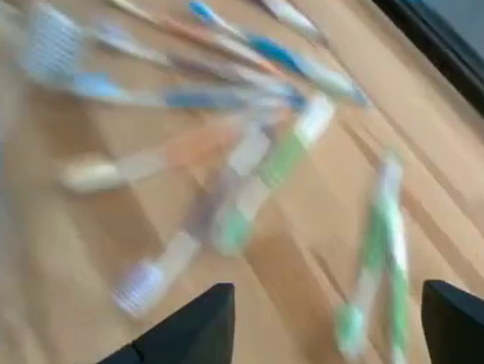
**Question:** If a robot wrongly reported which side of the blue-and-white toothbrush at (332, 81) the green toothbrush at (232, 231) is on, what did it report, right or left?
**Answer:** Right

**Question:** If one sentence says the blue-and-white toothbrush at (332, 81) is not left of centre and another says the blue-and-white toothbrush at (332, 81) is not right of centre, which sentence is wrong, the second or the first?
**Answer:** The second

